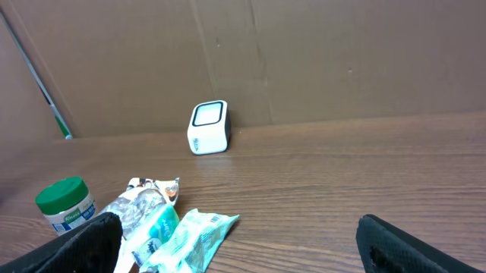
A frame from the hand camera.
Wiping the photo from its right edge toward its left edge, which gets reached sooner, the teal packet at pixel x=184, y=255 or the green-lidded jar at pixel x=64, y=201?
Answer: The teal packet
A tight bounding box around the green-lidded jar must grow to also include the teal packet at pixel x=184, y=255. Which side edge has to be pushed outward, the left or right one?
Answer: Right
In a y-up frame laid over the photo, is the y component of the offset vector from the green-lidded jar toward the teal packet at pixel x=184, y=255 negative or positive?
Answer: Negative
